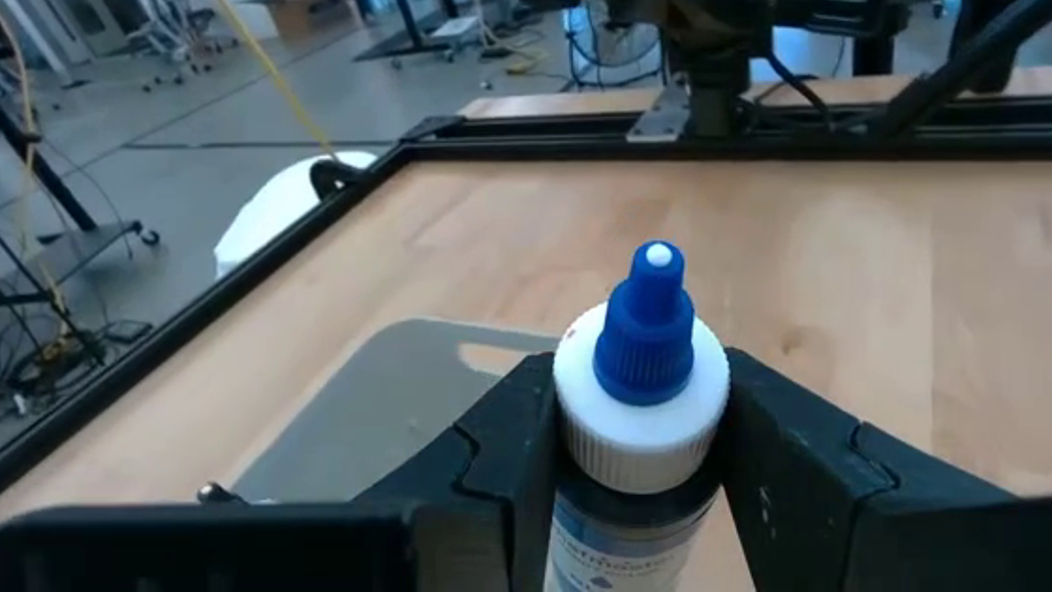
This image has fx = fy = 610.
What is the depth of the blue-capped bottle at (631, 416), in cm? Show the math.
Real span ~ 2.2 cm
Edge pixels: (562, 414), (718, 419)
Span in the image = sqrt((718 - 562)**2 + (419 - 414)**2) = 156 px
Distance = focal length * real span / span in the image = 610 * 2.2 / 156 = 8.6 cm
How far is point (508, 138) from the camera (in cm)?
67.5
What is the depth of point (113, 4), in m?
5.750
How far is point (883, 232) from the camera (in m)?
0.416
